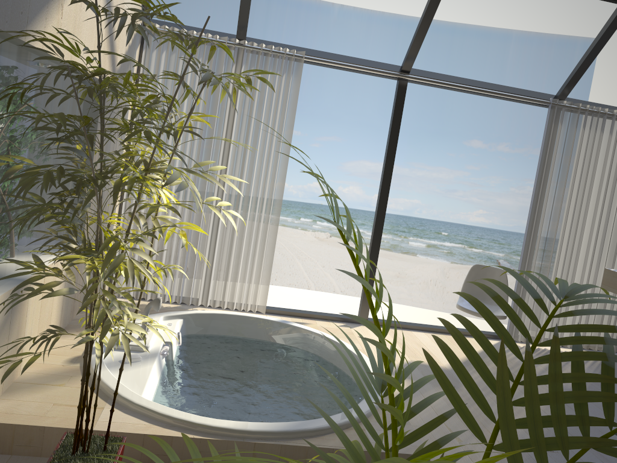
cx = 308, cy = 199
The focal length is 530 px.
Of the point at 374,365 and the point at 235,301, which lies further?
the point at 235,301

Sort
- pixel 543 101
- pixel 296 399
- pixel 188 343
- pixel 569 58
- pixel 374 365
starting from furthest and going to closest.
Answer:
pixel 569 58 > pixel 543 101 > pixel 188 343 > pixel 296 399 > pixel 374 365

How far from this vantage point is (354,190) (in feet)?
48.5

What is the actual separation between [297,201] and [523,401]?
13990 millimetres

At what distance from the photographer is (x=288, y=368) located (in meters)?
3.25

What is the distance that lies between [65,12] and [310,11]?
41.7 feet

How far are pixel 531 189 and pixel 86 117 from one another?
14485 mm

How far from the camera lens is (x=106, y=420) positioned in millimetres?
2162

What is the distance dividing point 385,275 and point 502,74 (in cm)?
628

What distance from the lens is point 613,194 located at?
4545 millimetres

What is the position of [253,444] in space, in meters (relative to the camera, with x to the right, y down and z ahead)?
(-0.22, 1.00, 2.17)

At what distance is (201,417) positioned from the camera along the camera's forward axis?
2.24 meters

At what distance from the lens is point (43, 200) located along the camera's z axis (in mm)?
1594

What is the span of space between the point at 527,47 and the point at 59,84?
45.9ft

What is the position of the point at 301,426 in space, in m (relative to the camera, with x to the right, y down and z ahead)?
(-0.03, 0.98, 2.29)

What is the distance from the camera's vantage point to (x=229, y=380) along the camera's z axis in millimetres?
2954

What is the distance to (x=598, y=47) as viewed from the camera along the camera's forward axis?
13.5 ft

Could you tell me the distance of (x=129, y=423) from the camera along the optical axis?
2.17 meters

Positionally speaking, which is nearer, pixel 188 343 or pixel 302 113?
pixel 188 343

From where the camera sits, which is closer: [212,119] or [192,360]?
[192,360]

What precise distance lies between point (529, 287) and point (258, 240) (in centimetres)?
338

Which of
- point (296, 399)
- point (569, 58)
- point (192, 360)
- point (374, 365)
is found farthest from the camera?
point (569, 58)

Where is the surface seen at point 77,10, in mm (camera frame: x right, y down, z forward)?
(-1075, -879, 2482)
